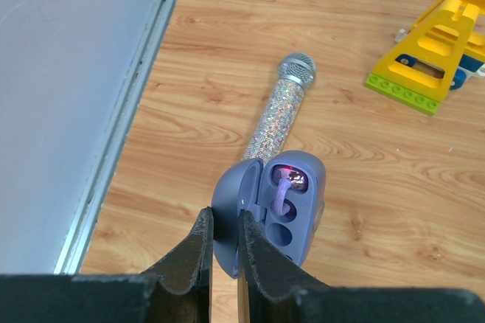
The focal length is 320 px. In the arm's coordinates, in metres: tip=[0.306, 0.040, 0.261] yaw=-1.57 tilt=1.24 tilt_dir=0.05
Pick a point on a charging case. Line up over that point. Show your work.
Charging case: pixel (291, 214)
Spot straight below the gripper: (227, 217)
Offset right in the image ≈ 0.029 m
Offset up in the image ≈ 0.002 m
Image right, in the arm's axes = (cos(yaw), sin(yaw)) = (cos(-1.57), sin(-1.57)) = (0.001, -1.000)
Image up, in the arm's axes = (-sin(yaw), cos(yaw)) = (1.000, 0.001)
Move = offset right × image right + offset up × image up = 0.029 × (0.001, -1.000) + 0.002 × (1.000, 0.001) = (0.002, -0.029) m
New position = tip + move = (0.306, 0.040) + (0.002, -0.029) = (0.308, 0.011) m
Length of the move = √(0.002² + (-0.029)²) = 0.029 m
Lined up to begin with (within 0.02 m)? 0.029 ≥ 0.02, so no
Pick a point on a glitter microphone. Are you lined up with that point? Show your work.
Glitter microphone: pixel (276, 119)
Spot straight below the gripper: (227, 217)
Offset right in the image ≈ 0.035 m
Offset up in the image ≈ 0.172 m
Image right, in the arm's axes = (cos(yaw), sin(yaw)) = (cos(-1.57), sin(-1.57)) = (0.001, -1.000)
Image up, in the arm's axes = (-sin(yaw), cos(yaw)) = (1.000, 0.001)
Move = offset right × image right + offset up × image up = 0.035 × (0.001, -1.000) + 0.172 × (1.000, 0.001) = (0.172, -0.035) m
New position = tip + move = (0.306, 0.040) + (0.172, -0.035) = (0.478, 0.005) m
Length of the move = √(0.172² + (-0.035)²) = 0.176 m
Lined up (within 0.02 m)? 0.176 ≥ 0.02, so no
